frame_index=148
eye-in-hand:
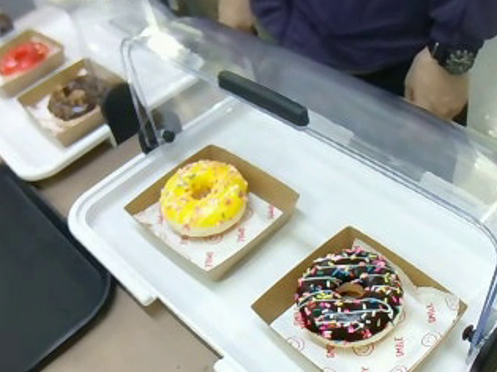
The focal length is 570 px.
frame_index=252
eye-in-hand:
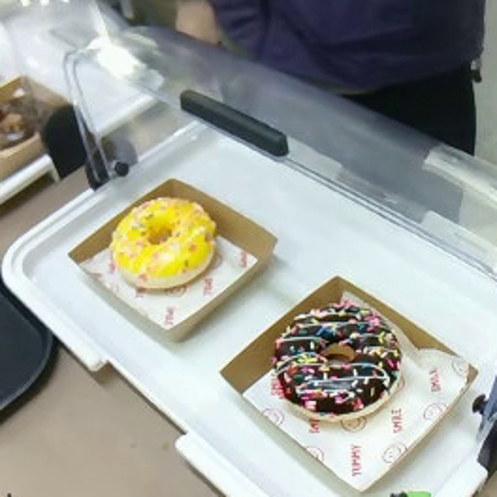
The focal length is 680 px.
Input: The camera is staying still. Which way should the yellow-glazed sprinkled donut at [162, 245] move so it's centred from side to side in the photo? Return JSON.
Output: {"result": "right"}
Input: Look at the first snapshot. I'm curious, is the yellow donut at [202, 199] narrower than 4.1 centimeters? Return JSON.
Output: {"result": false}
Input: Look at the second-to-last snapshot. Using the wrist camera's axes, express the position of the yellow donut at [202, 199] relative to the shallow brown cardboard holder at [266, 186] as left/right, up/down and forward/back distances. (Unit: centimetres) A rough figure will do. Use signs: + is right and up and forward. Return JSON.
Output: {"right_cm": -6, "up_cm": -1, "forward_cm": -1}
